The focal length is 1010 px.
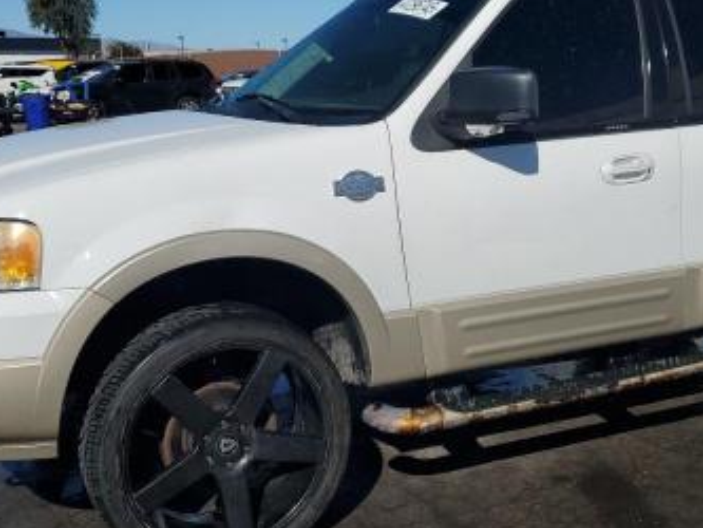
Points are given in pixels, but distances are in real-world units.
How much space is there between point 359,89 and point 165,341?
1.19 m

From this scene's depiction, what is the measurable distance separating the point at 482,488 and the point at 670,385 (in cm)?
156

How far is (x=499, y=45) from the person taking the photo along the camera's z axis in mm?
3545

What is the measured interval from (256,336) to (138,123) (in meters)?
1.13

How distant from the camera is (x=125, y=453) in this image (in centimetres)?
311

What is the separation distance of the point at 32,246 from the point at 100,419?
55cm

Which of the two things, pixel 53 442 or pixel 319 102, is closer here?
pixel 53 442

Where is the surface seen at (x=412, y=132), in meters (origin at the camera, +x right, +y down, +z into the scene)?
(0.20, -0.44, 3.32)

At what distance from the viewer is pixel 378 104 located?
3478 mm

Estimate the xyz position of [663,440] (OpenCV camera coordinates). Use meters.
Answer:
(1.35, 0.76, 4.30)

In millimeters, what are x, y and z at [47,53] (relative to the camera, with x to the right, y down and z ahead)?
(-23401, -16283, 79526)

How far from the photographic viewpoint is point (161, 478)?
321cm

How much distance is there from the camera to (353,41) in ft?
13.2

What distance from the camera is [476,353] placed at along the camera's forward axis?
3.48m

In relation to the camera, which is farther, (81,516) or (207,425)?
(81,516)

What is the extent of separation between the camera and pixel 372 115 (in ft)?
11.0

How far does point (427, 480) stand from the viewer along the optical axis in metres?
4.05

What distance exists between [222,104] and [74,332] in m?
1.52

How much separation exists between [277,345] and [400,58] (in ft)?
3.83

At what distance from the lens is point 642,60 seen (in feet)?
12.1
